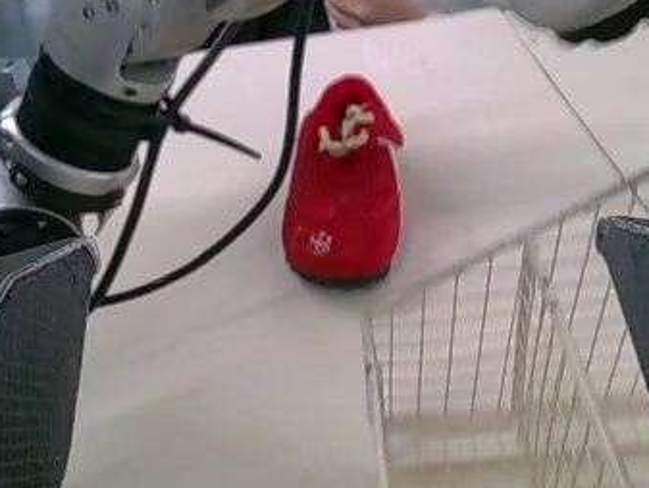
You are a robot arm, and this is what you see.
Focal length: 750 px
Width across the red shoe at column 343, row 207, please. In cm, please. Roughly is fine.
The physical width of the red shoe at column 343, row 207 comes out to 7 cm.
